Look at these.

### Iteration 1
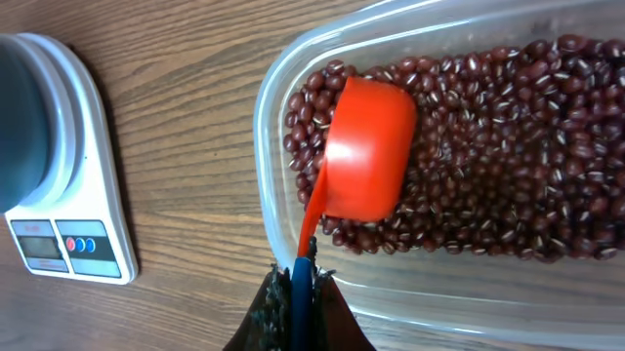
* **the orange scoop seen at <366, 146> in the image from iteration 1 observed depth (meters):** 0.132
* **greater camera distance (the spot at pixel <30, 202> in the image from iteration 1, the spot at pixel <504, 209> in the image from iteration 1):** spot at pixel <30, 202> in the image from iteration 1

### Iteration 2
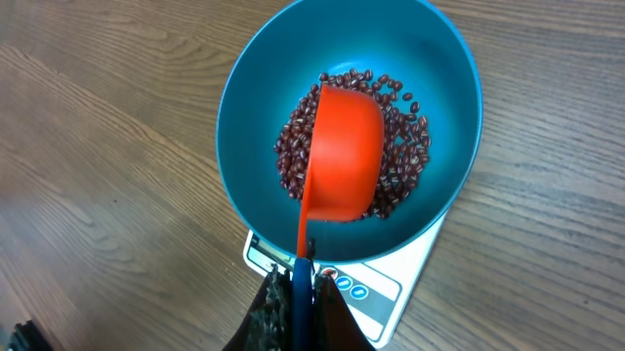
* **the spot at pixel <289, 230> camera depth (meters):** 0.216
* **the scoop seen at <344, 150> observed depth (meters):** 0.149
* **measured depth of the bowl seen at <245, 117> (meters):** 0.240

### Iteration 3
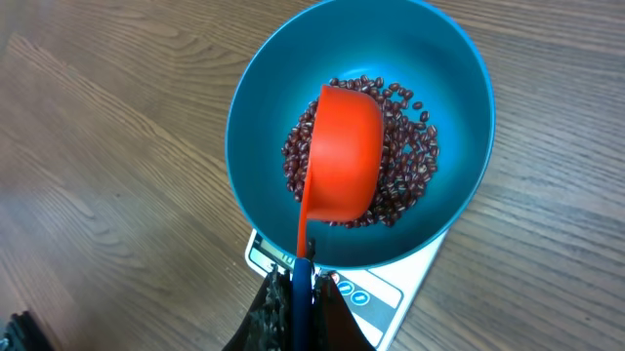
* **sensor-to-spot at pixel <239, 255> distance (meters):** 0.332
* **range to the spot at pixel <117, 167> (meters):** 0.437
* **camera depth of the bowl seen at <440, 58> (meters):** 0.193
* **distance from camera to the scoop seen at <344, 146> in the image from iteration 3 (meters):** 0.148
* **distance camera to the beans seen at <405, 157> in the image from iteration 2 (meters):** 0.220
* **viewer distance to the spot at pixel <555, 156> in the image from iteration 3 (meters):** 0.224
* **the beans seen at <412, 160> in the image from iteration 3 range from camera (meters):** 0.222
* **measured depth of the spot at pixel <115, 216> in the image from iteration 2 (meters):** 0.426
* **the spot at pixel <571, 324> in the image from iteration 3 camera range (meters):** 0.210
